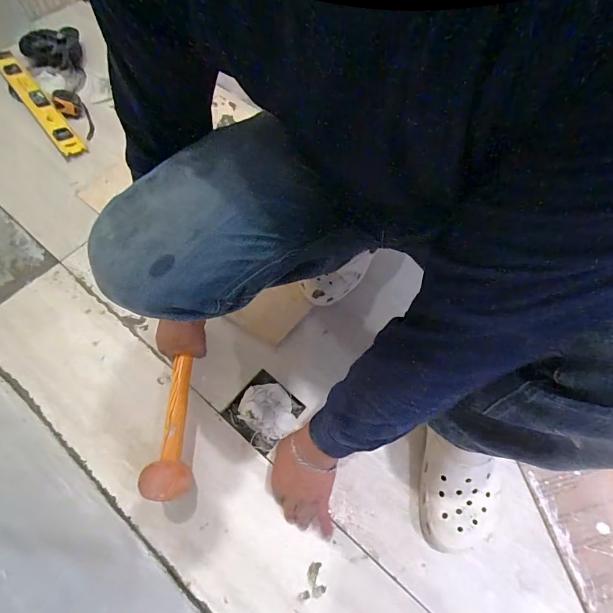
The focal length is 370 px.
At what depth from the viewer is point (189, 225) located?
32.6cm

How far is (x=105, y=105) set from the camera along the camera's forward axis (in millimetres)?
935

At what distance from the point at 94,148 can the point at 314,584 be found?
38.23 inches

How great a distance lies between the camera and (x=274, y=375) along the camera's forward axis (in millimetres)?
655

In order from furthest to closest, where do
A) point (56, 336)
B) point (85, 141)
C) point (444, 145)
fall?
1. point (85, 141)
2. point (56, 336)
3. point (444, 145)

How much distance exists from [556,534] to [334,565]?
0.337 m

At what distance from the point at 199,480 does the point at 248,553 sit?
0.421 ft

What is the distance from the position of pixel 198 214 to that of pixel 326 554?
20.01 inches

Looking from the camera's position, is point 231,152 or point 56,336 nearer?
point 231,152

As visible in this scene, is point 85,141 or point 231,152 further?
point 85,141

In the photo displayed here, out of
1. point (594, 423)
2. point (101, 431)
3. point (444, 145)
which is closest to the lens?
point (594, 423)

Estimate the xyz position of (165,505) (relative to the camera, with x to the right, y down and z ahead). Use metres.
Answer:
(-0.214, 0.301, 0.555)

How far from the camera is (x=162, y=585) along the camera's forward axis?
49.3cm

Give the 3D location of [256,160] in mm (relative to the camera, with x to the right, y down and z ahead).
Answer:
(-50, -145, 367)

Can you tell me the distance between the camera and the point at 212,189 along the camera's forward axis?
0.341 meters

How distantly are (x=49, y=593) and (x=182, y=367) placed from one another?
309 millimetres

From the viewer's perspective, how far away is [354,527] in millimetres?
559

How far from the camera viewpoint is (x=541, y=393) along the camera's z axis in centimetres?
26.9

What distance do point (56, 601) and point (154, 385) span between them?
0.346 meters

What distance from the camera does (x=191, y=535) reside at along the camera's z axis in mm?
543

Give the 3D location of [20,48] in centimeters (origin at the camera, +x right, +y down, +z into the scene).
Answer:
(-73.2, -66.1, 94.1)

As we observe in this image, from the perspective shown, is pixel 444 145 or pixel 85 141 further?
pixel 85 141

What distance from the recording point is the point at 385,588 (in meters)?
0.524
